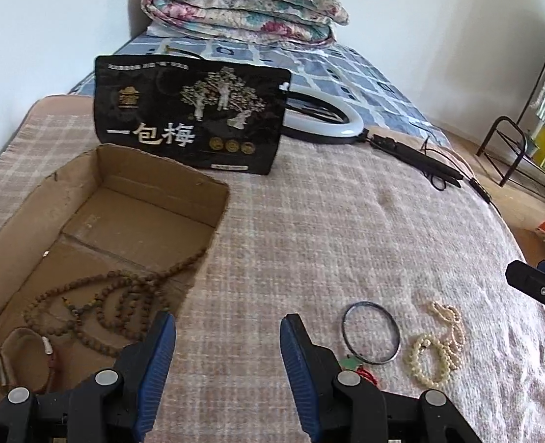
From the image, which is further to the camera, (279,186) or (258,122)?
(279,186)

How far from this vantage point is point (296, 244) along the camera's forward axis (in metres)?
0.332

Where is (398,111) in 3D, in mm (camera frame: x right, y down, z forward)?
(392, -334, 827)

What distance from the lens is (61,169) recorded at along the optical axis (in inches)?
9.51

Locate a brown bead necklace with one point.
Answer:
(107, 297)

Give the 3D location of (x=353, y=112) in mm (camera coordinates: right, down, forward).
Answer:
(176, -228, 594)

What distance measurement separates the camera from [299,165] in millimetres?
441

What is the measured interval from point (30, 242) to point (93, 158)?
0.372 ft

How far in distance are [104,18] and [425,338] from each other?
1000 millimetres

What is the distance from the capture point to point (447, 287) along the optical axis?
0.347m

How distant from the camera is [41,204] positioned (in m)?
0.226

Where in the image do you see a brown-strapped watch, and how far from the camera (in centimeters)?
[28, 366], 16.3 centimeters

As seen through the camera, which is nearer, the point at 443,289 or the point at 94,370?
the point at 94,370

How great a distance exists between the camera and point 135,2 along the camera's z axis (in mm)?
830

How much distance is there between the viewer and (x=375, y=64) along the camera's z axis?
1521 millimetres

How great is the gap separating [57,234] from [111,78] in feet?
0.631

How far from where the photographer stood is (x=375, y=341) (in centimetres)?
27.1

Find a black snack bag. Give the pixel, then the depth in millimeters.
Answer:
[190,121], 346 millimeters

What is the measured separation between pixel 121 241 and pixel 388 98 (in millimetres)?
933

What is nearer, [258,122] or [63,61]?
[258,122]

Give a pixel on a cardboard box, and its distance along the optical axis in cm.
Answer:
(146, 170), 28.9 cm
